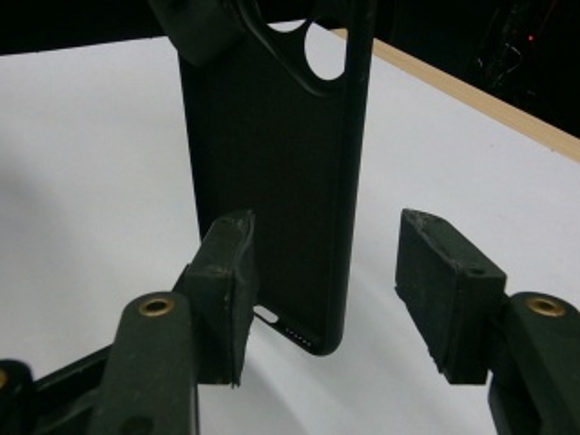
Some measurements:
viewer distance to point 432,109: 41.1 cm
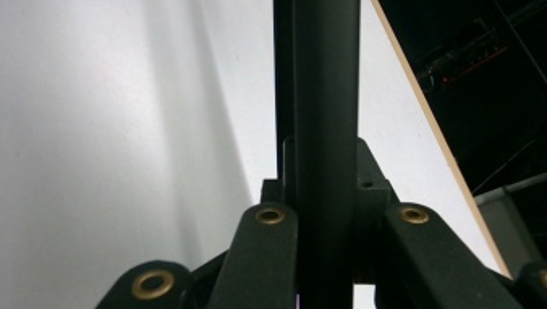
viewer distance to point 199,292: 6.6 cm
